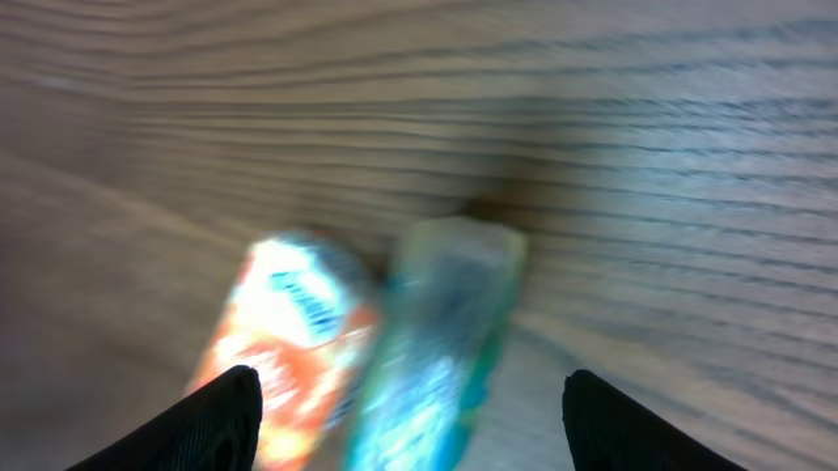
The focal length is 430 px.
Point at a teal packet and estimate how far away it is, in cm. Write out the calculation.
Pixel: (455, 276)
Opposite edges: (382, 336), (493, 366)
Size in pixels = √((493 - 382)² + (366 - 336)²) = 115 px
Physical size ≈ 2.9 cm
Depth = focal length × physical size / size in pixels = 430 × 2.9 / 115 = 10.8 cm
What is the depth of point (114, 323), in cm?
20.5
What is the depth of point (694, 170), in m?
0.125
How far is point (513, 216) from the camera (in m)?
0.142
